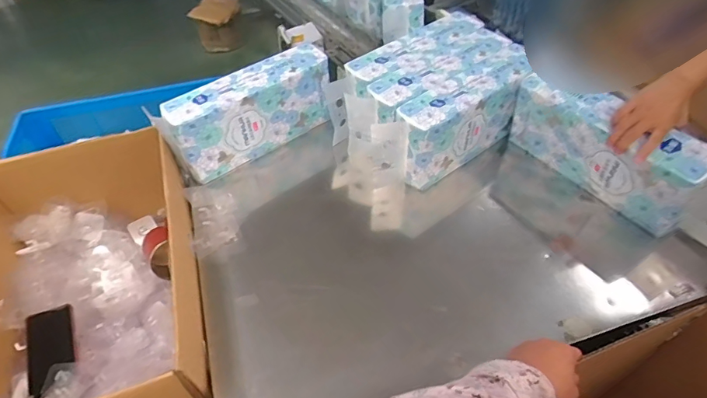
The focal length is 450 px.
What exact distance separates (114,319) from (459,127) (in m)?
0.773

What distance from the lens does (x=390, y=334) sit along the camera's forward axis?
2.337 ft

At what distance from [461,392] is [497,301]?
1.066ft

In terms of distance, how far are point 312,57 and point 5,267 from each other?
2.467ft

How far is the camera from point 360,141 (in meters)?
0.953

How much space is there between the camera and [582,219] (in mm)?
888

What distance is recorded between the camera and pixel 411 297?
29.41 inches

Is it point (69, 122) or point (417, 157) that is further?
point (69, 122)

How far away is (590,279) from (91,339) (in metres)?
0.896

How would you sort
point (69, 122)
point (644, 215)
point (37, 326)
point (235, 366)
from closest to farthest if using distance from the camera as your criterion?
point (235, 366) < point (644, 215) < point (37, 326) < point (69, 122)

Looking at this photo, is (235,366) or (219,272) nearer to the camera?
(235,366)

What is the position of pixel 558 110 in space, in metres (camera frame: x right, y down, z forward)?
(0.369, -0.159, 0.808)

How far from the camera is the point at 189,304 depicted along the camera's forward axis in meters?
0.690

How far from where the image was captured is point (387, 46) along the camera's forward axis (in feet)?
3.130

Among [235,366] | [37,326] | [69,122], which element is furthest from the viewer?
[69,122]

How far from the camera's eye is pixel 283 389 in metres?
0.664

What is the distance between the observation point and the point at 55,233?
94.3 cm

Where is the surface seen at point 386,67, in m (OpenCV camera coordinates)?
(0.067, -0.266, 0.906)

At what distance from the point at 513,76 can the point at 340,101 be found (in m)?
0.337

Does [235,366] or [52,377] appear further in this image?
[52,377]

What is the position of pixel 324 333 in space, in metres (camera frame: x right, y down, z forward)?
(-0.047, 0.217, 0.726)

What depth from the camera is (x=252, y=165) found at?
976 mm

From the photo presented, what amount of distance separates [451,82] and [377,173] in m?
0.224
